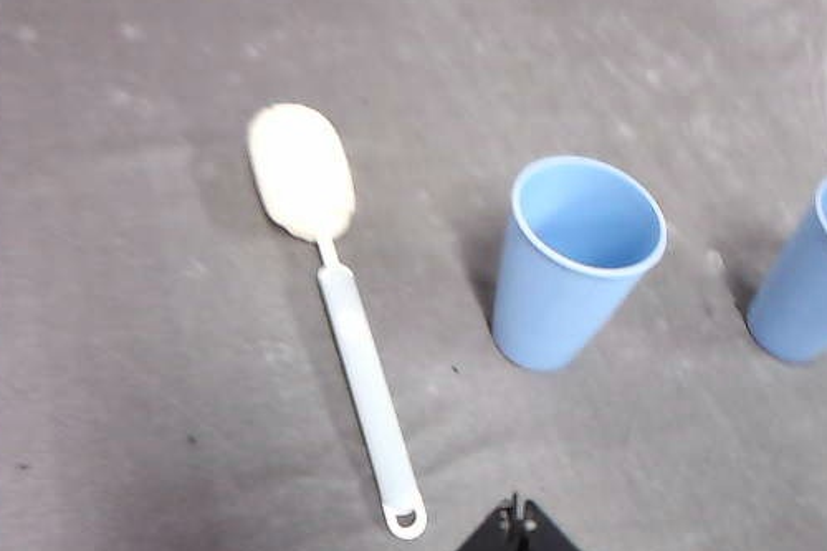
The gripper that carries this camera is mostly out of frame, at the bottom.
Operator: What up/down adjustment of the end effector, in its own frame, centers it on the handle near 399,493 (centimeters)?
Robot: Down 11.8 cm
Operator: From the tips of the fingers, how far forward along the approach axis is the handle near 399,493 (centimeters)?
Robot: About 22.1 cm
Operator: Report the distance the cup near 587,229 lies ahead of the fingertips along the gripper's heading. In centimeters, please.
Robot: About 32.8 cm
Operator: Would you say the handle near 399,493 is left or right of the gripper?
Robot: Left
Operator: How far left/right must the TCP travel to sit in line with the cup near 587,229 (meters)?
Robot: Right 0.042 m
